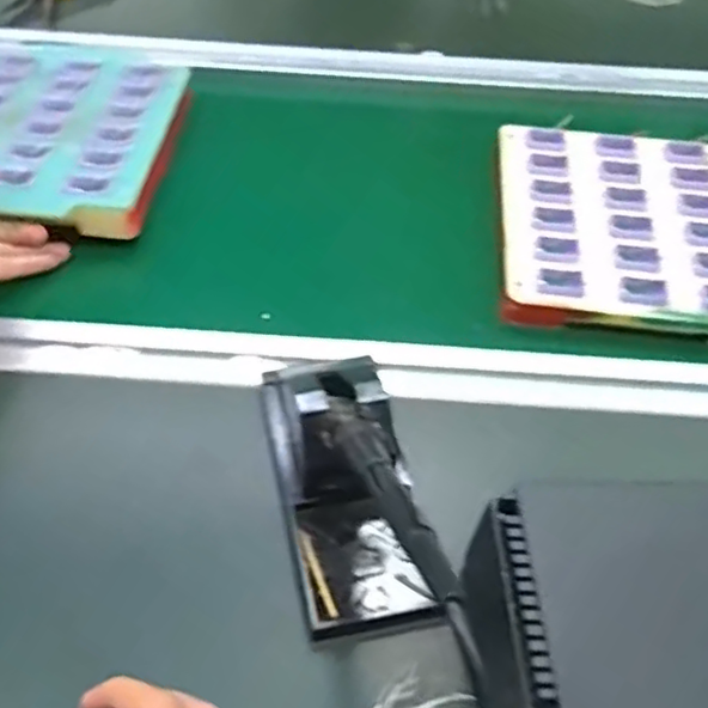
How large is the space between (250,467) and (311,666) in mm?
117

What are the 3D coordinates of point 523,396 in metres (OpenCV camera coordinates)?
(0.103, 0.026, 0.480)

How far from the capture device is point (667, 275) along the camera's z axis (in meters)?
0.538

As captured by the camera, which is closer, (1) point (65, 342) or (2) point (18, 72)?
(1) point (65, 342)

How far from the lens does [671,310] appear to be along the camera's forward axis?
0.526 m

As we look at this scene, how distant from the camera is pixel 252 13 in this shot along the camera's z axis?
1098 mm

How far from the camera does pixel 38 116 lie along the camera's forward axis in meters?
0.590

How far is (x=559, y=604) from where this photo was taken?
333mm

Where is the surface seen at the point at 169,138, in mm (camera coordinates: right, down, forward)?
(-143, -167, 597)

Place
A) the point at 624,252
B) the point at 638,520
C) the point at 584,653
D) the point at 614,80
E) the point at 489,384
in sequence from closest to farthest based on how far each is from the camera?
the point at 584,653 → the point at 638,520 → the point at 489,384 → the point at 624,252 → the point at 614,80

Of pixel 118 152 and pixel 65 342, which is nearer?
pixel 65 342

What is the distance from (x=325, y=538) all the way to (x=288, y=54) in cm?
47.7

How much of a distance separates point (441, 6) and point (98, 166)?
0.739 metres

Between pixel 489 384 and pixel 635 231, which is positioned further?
pixel 635 231

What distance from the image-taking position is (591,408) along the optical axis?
0.475 meters

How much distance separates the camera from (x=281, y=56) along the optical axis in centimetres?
70.6

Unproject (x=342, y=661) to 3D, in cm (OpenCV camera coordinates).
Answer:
(-0.6, 15.3, 38.5)

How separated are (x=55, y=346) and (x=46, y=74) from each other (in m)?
0.275

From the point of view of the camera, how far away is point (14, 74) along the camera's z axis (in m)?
0.638

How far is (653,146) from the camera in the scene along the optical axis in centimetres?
63.1

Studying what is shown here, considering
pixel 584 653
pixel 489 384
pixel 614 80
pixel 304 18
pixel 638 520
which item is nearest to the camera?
pixel 584 653

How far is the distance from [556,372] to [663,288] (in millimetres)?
102

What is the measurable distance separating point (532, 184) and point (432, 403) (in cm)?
21.6
